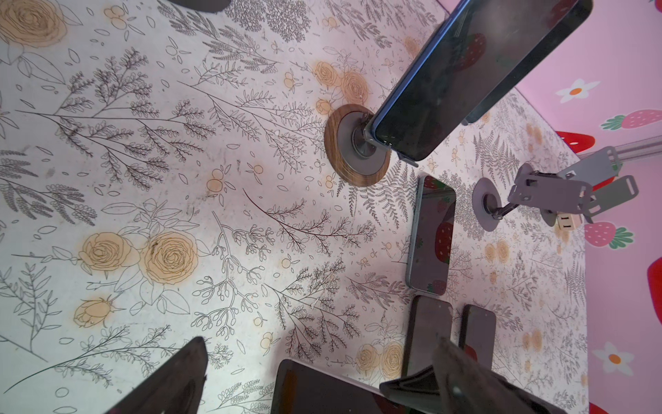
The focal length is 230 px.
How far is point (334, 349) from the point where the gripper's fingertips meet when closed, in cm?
17.1

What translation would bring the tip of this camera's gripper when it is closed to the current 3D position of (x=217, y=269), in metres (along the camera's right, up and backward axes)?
(-0.090, 0.008, -0.107)

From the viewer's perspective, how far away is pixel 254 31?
237 mm

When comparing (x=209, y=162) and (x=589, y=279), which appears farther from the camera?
(x=589, y=279)

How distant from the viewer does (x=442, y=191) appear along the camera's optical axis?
13.16 inches

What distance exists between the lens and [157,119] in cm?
19.1

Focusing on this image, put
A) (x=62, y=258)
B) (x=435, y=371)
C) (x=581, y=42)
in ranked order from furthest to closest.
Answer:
(x=581, y=42), (x=62, y=258), (x=435, y=371)

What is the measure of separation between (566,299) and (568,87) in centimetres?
43.7

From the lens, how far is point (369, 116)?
0.267m

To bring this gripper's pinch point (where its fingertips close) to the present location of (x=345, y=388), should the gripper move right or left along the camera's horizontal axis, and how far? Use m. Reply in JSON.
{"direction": "right", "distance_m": 0.018}

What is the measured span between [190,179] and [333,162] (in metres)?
0.142

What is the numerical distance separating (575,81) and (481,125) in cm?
28.8

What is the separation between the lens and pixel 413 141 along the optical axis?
0.219 m

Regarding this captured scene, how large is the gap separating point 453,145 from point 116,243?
0.435 m

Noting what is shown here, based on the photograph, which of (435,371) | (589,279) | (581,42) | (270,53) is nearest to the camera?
(435,371)

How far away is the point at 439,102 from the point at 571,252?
24.74 inches

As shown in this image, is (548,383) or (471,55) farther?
(548,383)

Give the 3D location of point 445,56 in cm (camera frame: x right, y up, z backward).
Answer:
(9.0, 11.0, -16.9)

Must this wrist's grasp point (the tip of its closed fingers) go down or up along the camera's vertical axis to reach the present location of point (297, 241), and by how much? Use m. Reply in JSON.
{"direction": "up", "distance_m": 0.028}

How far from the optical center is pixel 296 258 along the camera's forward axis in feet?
0.770

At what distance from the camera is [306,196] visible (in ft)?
0.807

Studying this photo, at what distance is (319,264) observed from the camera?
24.6 centimetres

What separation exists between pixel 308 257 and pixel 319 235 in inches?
0.97

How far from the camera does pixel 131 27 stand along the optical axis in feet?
0.621

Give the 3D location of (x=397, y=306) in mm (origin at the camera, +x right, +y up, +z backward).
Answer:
(95, -104, -289)

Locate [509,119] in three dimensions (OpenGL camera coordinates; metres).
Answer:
(0.381, 0.185, -0.469)

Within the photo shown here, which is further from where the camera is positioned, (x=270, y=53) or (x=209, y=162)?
(x=270, y=53)
